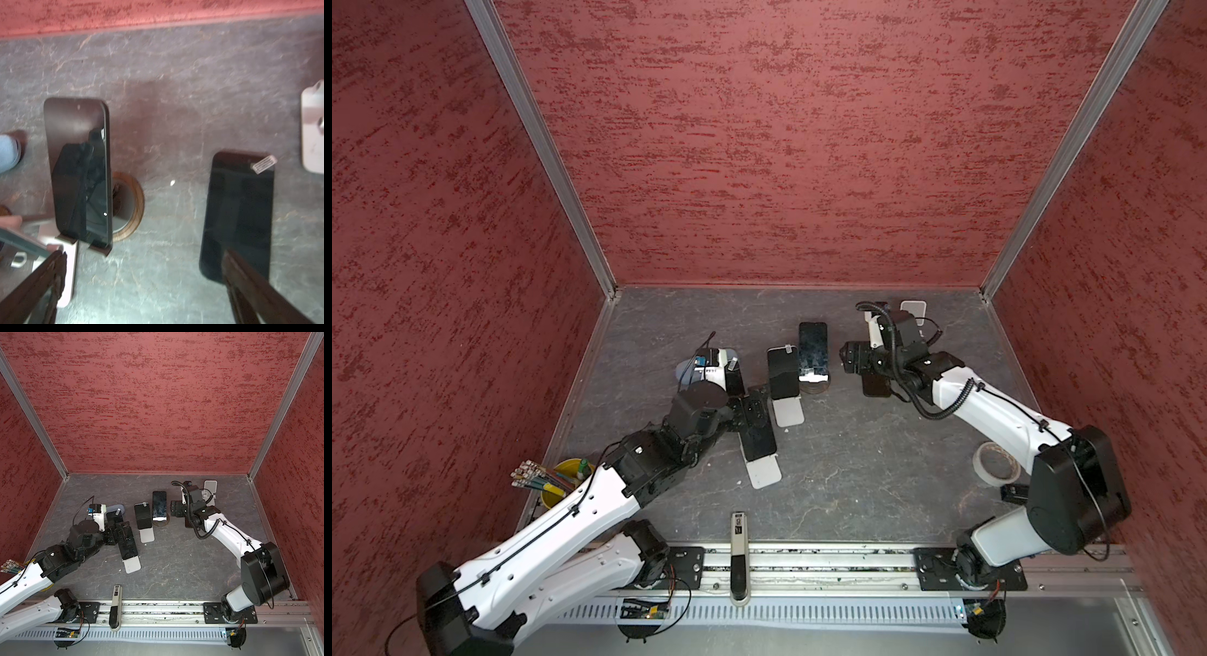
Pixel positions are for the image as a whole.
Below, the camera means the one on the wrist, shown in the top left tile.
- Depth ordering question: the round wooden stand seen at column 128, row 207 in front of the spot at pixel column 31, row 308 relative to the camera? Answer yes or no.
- No.
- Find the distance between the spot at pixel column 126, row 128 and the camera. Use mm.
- 298 millimetres.
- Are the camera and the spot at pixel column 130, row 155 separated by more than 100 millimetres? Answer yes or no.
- Yes.
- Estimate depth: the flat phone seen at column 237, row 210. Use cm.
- 23.6 centimetres.
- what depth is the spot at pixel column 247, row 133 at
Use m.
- 0.268 metres.
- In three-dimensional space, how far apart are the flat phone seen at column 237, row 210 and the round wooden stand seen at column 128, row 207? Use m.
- 0.138 metres.
